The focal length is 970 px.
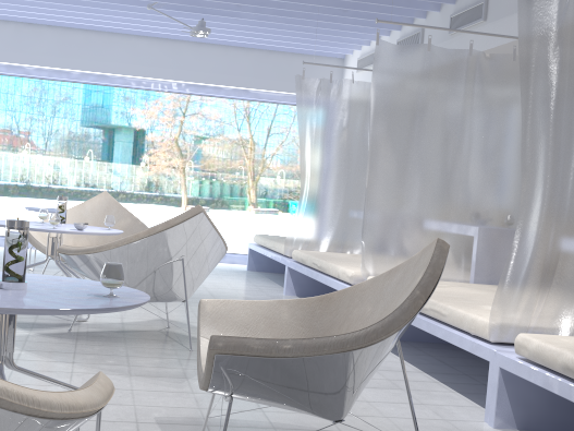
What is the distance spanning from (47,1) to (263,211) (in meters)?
4.63

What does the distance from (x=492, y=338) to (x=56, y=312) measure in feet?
7.14

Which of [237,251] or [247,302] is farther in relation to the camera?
[237,251]

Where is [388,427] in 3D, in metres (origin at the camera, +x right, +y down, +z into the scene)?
(0.39, 0.81, 3.69)

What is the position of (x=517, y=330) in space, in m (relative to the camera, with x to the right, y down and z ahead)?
(0.93, 0.46, 3.90)

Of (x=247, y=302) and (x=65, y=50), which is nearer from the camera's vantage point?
(x=247, y=302)

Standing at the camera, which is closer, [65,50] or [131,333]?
[131,333]

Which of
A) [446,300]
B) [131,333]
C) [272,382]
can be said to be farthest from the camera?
[131,333]

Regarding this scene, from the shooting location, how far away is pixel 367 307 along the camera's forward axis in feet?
10.3

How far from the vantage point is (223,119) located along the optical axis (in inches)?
499

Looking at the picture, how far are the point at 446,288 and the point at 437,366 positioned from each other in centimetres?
47

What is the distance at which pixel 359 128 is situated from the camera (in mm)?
8310

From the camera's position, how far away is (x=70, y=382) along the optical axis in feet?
13.0

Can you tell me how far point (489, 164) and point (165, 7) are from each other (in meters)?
4.02

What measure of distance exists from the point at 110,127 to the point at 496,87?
7.20 metres

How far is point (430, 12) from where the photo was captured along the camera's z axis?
8236 mm

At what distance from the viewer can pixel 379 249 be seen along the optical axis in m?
6.07

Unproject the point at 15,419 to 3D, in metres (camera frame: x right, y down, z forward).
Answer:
(-0.42, 0.31, 1.48)

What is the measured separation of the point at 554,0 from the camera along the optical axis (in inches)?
152

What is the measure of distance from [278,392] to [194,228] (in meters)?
2.47

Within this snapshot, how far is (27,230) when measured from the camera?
8.51ft

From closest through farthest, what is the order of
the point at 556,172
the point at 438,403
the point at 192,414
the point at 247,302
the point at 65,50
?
1. the point at 247,302
2. the point at 192,414
3. the point at 556,172
4. the point at 438,403
5. the point at 65,50

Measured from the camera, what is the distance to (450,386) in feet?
15.2
